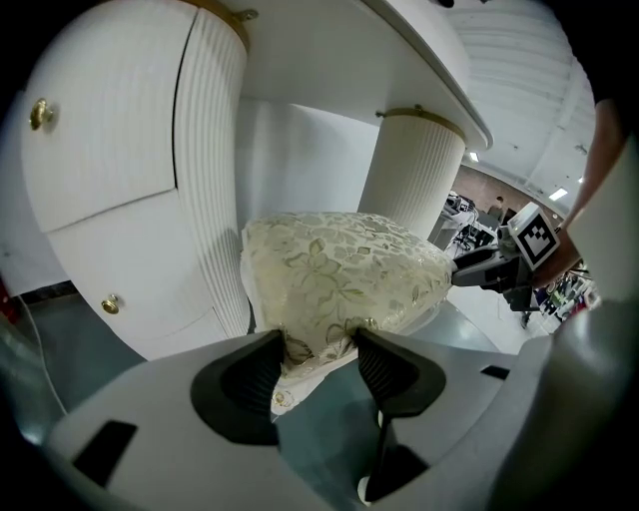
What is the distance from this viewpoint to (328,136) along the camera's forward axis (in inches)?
22.51

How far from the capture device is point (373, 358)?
2.85 inches

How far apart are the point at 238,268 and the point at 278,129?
1.787ft

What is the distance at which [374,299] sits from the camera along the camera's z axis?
0.108 m

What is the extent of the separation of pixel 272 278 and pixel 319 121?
0.722 metres

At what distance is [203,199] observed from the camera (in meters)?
0.175

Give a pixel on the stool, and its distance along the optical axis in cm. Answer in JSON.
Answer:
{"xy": [339, 268], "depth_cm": 11.9}

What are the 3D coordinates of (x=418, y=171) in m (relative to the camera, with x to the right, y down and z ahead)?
(0.272, -0.234, 0.331)

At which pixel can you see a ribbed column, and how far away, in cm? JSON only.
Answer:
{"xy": [413, 169], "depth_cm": 33.4}

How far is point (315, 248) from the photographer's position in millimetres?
132

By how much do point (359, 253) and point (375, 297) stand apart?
0.044m

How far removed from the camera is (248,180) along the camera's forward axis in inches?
21.00

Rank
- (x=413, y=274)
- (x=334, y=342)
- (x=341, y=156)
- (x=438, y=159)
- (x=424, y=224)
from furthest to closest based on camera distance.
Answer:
1. (x=341, y=156)
2. (x=424, y=224)
3. (x=438, y=159)
4. (x=413, y=274)
5. (x=334, y=342)

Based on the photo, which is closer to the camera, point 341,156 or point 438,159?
point 438,159

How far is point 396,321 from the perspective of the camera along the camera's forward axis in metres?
0.106

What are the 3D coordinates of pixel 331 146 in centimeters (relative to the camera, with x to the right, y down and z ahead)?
(6.4, -51.8, 60.7)

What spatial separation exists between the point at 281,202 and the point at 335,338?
0.674 m

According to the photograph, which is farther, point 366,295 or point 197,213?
point 197,213

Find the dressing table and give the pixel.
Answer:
[109,180]

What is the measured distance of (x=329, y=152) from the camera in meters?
0.621
